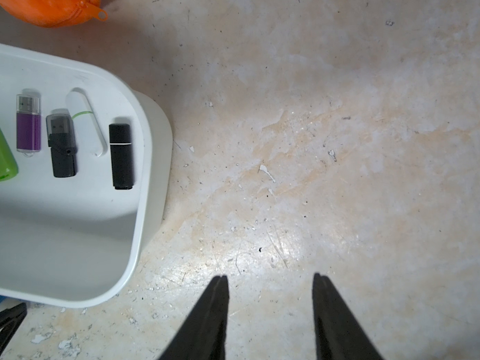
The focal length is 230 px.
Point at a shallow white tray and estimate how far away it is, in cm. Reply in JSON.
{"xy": [36, 237], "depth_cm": 21.7}
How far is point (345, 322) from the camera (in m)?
0.07
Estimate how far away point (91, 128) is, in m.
0.22
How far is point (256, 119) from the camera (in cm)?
22.0
